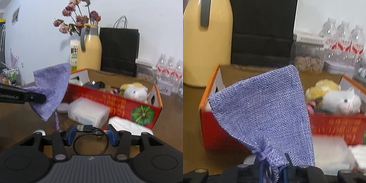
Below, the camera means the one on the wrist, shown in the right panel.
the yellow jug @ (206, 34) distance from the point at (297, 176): 16.6 inches
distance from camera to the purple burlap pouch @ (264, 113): 6.3 inches
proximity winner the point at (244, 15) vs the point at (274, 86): the point at (274, 86)
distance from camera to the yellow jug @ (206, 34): 17.2 inches
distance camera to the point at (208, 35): 17.3 inches
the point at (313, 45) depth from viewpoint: 23.5 inches
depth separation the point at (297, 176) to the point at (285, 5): 18.5 inches
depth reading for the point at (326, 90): 15.5 inches
